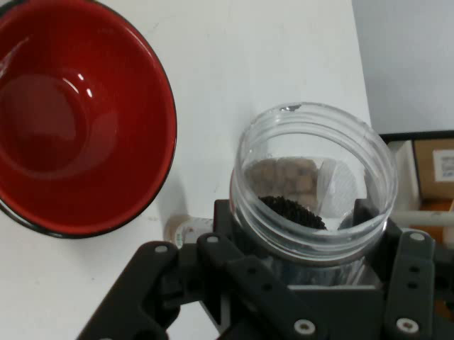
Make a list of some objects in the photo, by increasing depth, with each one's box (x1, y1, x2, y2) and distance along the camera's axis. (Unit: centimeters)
- red bowl: [0, 0, 177, 237]; 34.0 cm
- small bottle: [164, 215, 213, 249]; 39.8 cm
- cardboard box: [414, 139, 454, 198]; 132.8 cm

